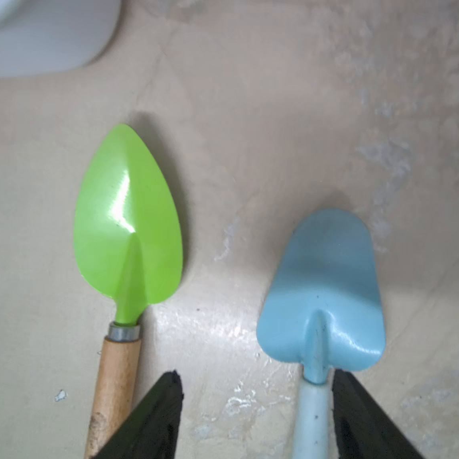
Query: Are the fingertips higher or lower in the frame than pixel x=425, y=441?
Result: higher
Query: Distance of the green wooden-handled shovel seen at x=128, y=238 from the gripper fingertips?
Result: 124 millimeters
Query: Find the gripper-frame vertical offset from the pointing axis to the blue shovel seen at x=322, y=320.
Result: down 20 millimeters
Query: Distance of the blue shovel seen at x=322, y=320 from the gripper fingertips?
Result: 70 millimeters
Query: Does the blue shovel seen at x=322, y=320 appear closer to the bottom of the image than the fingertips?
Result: no
